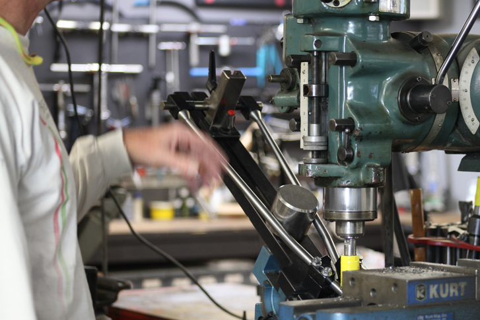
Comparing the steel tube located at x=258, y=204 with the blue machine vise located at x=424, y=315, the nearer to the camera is the blue machine vise.
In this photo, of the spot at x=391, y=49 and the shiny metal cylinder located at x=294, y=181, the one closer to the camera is the spot at x=391, y=49.
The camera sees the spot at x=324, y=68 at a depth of 1.82 metres.
